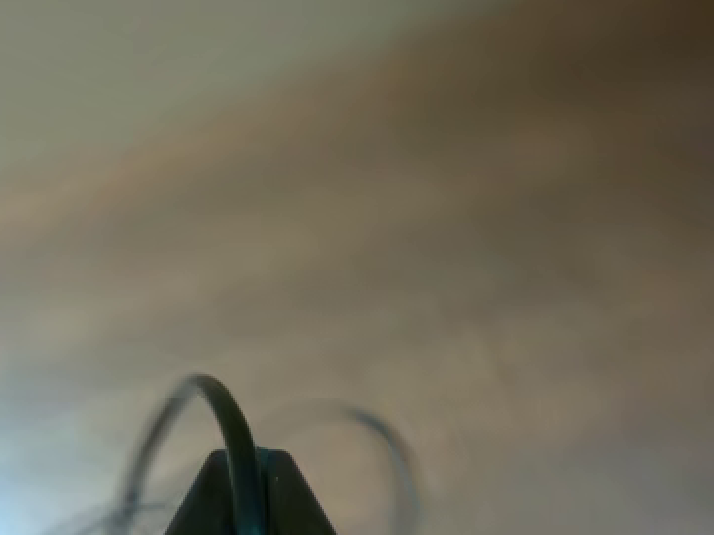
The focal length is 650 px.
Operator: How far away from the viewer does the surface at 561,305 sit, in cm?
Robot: 53.7 centimeters.
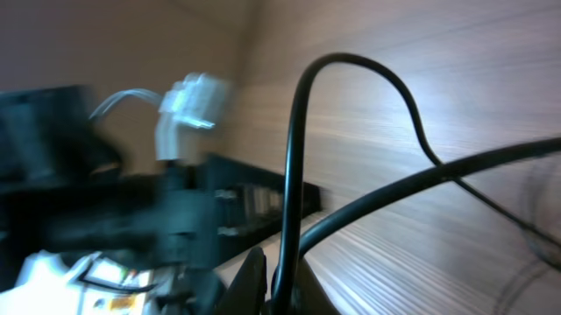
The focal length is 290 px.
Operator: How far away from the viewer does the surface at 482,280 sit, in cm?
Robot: 28.1 centimeters.
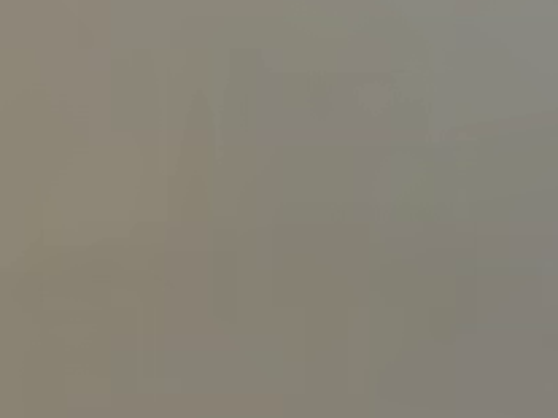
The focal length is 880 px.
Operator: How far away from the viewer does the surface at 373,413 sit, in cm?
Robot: 46.9 centimeters.
